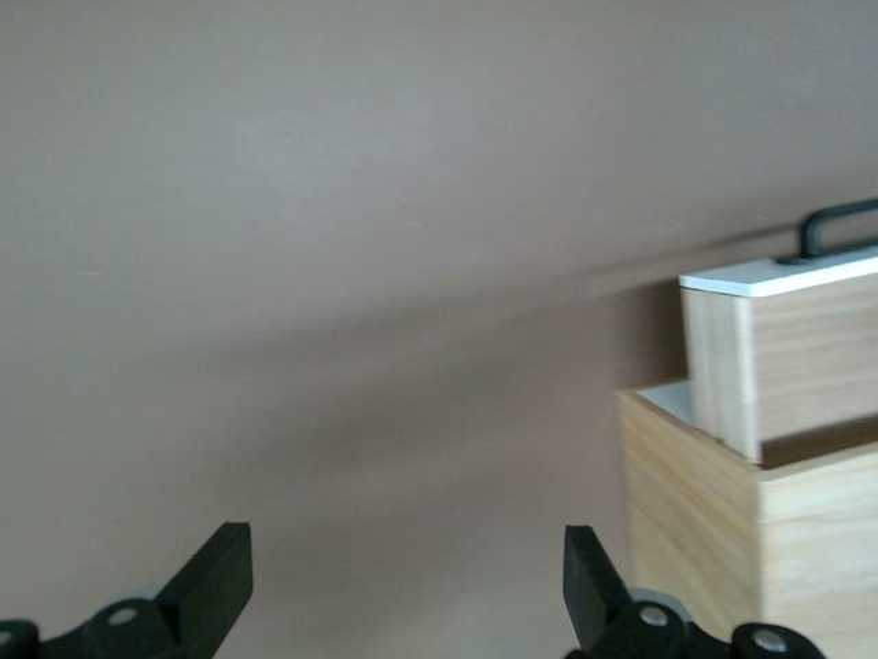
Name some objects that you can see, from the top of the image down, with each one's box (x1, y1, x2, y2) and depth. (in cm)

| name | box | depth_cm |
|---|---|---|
| wooden box | [680, 247, 878, 463] | 41.9 |
| wooden box | [619, 382, 878, 659] | 36.7 |

